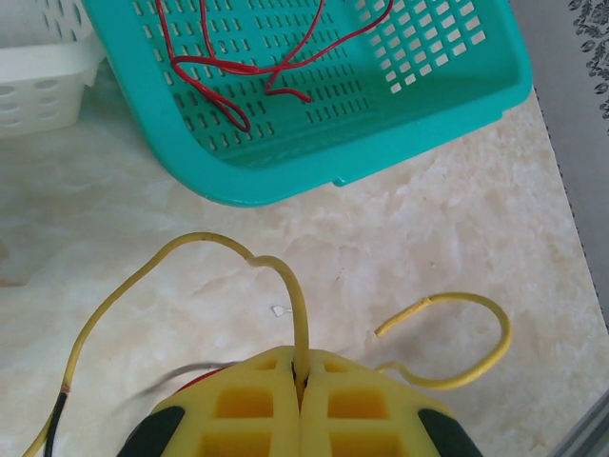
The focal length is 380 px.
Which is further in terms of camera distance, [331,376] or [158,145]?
[158,145]

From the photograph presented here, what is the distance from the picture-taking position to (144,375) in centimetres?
19.3

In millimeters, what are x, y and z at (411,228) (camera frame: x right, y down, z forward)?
(95, -2, 315)

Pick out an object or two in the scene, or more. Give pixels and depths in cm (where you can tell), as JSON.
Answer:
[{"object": "teal basket", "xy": [163, 106], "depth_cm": 11.5}, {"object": "yellow cable", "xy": [296, 289]}]

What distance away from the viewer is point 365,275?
280mm

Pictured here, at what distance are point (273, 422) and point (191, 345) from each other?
16.0 centimetres

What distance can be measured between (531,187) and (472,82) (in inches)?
9.14

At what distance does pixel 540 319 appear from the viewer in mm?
390

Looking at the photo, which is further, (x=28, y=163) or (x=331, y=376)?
(x=28, y=163)

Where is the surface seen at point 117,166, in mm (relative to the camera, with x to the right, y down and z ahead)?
(-99, -36, 204)

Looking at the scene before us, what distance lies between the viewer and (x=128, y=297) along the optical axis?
19.6 cm

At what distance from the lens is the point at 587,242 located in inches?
20.74

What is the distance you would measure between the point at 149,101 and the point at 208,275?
0.125m

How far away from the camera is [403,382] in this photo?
0.920 ft

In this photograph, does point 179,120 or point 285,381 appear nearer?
point 285,381

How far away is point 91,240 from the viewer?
19.1 cm

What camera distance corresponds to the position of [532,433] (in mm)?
349

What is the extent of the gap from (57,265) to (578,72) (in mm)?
637
